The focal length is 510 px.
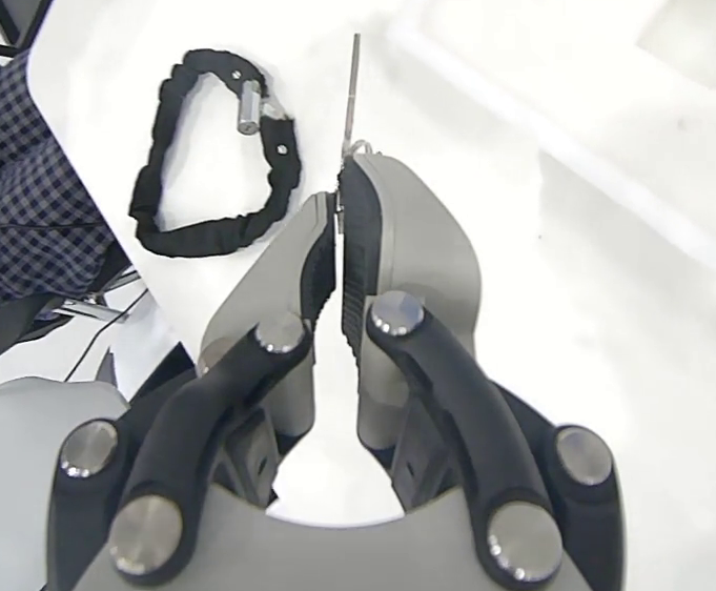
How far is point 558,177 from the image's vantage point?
0.327 m

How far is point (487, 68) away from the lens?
30.3cm

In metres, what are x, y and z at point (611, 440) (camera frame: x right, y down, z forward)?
(0.166, 0.095, 0.350)

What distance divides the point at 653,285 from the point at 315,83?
0.969 ft

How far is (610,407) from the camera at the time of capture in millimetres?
345

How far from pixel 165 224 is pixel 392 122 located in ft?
0.918

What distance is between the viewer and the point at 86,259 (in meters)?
0.761

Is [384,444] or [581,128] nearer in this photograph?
[384,444]

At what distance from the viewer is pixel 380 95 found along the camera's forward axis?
37.6 centimetres

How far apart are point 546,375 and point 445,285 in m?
0.298

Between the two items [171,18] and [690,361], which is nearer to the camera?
[690,361]

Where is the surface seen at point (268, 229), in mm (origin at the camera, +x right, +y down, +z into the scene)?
(-83, -59, 447)

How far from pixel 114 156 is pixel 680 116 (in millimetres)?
546

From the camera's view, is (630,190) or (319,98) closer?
(630,190)

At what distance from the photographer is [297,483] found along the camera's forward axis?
49.4 centimetres

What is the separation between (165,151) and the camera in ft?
1.593

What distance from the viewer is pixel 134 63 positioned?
50.7cm
